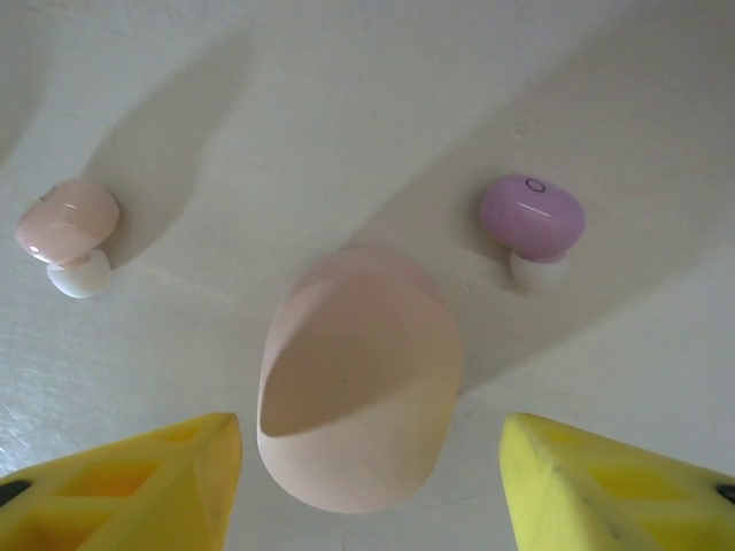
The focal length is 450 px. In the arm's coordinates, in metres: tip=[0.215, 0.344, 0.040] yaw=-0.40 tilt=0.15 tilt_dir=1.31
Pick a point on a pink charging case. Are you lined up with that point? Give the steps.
Pink charging case: pixel (358, 379)
Going straight down, the gripper lands at: (371, 436)
Gap right in the picture ~ -0.003 m
Gap up in the picture ~ 0.014 m
Picture right, in the arm's axes = (cos(yaw), sin(yaw)) = (cos(-0.40), sin(-0.40)) = (0.921, -0.389)
Picture up, in the arm's axes = (-sin(yaw), cos(yaw)) = (0.389, 0.921)
Move = gap right * picture right + gap up * picture up = -0.003 * (0.921, -0.389) + 0.014 * (0.389, 0.921) = (0.003, 0.014) m
Goal = tip + move = (0.215, 0.344) + (0.003, 0.014) = (0.218, 0.358) m
Distance to move = sqrt(0.003**2 + 0.014**2) = 0.014 m
Lined up (within 0.02 m)? 0.014 < 0.02, so yes
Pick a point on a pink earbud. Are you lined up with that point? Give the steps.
Pink earbud: pixel (66, 224)
Going straight down, the gripper lands at: (371, 436)
Gap right in the picture ~ -0.065 m
Gap up in the picture ~ 0.042 m
Picture right, in the arm's axes = (cos(yaw), sin(yaw)) = (cos(-0.40), sin(-0.40)) = (0.921, -0.389)
Picture up, in the arm's axes = (-sin(yaw), cos(yaw)) = (0.389, 0.921)
Move = gap right * picture right + gap up * picture up = -0.065 * (0.921, -0.389) + 0.042 * (0.389, 0.921) = (-0.044, 0.064) m
Goal = tip + move = (0.215, 0.344) + (-0.044, 0.064) = (0.171, 0.408) m
Distance to move = sqrt((-0.044)**2 + 0.064**2) = 0.078 m
Lined up (within 0.02 m)? 0.078 >= 0.02, so no
